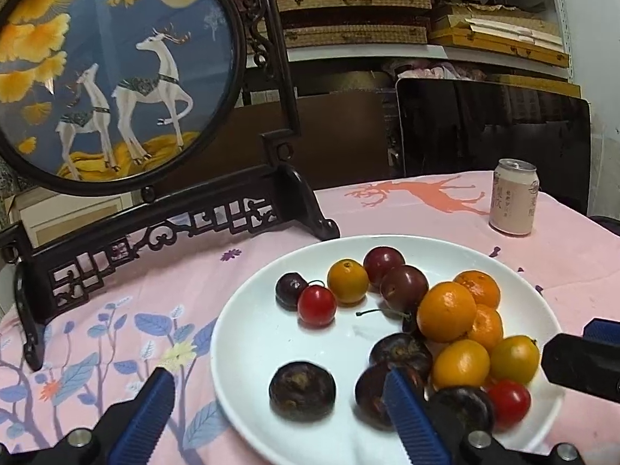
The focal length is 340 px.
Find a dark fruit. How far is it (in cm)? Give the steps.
Position in the image: (300, 387)
Opposite edges: (269, 391), (336, 391)
Apparent size = 336 − 269 = 67 px
Actual size ≈ 4.0 cm
Depth = focal length × actual size ÷ apparent size = 340 × 4.0 ÷ 67 = 20.3 cm
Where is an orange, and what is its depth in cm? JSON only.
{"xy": [446, 311], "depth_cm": 18.6}
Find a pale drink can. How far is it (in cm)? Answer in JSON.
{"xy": [516, 181], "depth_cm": 31.7}
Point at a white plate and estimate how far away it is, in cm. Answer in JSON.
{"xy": [343, 456], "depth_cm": 16.7}
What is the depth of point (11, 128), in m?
0.232
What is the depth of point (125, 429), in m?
0.078
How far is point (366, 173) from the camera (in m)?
1.075
